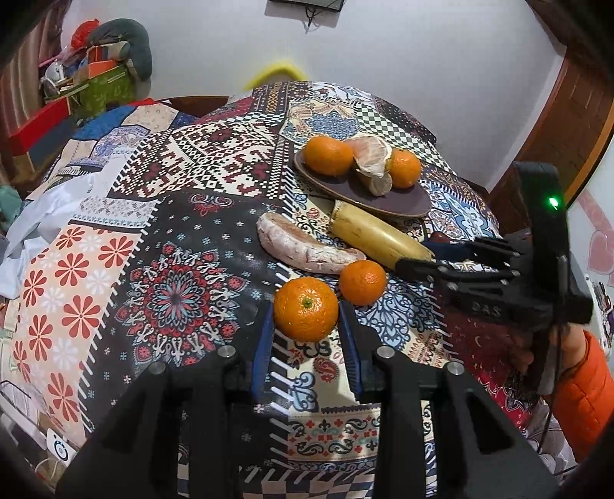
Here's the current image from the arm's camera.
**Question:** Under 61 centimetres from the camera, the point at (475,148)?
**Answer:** No.

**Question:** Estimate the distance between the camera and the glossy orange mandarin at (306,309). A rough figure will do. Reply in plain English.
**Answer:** Looks like 10 centimetres.

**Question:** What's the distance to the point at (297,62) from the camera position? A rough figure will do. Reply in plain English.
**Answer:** About 107 centimetres.

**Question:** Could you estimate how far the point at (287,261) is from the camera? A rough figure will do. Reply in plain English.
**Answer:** About 18 centimetres from the camera.

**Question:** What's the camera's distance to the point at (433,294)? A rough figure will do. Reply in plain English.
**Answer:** Close to 20 centimetres.

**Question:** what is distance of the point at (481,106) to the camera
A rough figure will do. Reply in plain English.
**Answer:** About 120 centimetres.

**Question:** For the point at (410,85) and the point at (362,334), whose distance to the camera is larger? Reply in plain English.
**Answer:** I think the point at (410,85).

